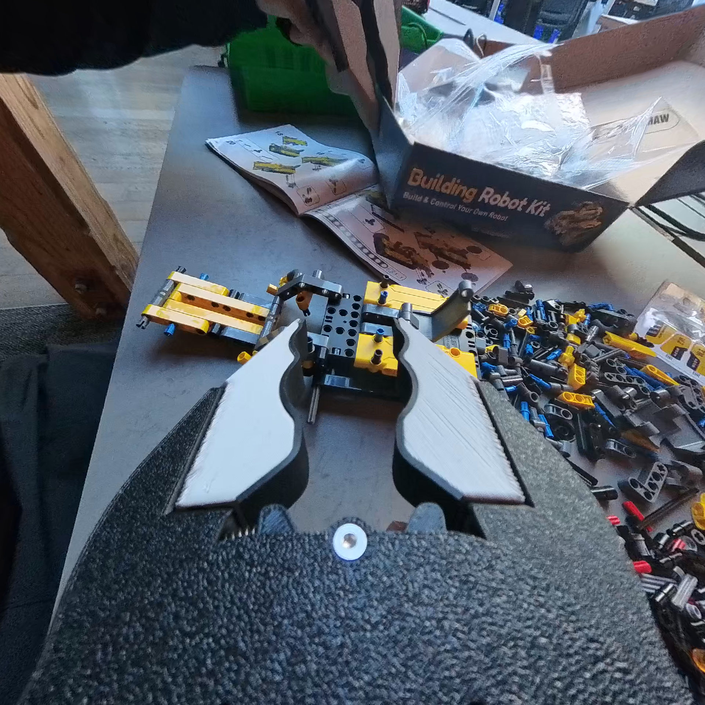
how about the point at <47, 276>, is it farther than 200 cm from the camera no
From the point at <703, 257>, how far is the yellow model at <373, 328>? 44.5 cm
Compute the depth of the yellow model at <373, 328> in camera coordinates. 18.7 cm
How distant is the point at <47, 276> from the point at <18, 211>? 19.3 cm
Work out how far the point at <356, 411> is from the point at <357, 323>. 5.8 cm
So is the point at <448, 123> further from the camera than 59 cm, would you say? no
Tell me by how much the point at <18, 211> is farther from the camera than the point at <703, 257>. 34.6 cm
